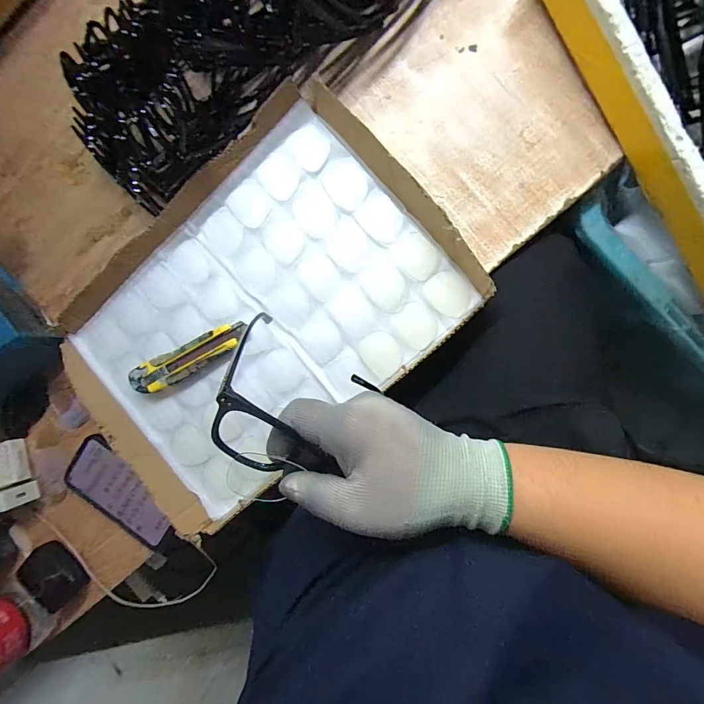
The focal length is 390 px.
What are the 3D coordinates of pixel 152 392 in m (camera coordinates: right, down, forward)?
(-0.237, 0.048, 0.462)

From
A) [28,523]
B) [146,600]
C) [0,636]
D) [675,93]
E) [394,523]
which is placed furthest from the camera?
[146,600]

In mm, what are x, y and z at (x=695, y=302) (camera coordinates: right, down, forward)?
(388, -56, 438)

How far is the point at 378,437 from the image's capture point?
0.22 m

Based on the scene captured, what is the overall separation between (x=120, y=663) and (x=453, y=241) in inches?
33.16

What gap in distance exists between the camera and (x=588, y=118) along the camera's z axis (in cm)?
41.9

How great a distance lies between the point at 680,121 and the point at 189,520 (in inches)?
25.00

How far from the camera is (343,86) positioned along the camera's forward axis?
46.2 centimetres

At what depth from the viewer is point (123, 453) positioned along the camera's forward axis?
452mm

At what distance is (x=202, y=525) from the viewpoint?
450mm

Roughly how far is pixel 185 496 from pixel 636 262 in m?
0.59

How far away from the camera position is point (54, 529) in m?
0.52

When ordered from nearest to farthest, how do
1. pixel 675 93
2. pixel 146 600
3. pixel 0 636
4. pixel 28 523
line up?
pixel 675 93, pixel 0 636, pixel 28 523, pixel 146 600

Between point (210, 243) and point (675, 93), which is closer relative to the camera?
point (675, 93)

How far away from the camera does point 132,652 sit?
680mm

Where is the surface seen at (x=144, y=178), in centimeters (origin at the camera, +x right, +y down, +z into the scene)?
(-24.8, -20.7, 46.4)

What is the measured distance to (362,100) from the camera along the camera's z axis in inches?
17.95

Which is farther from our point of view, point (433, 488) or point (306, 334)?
point (306, 334)

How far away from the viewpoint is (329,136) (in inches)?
17.53

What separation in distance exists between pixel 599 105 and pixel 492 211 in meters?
0.15

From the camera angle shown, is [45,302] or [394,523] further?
[45,302]

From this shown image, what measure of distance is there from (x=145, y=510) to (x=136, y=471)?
2.75 inches

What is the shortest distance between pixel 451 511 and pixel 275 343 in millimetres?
303
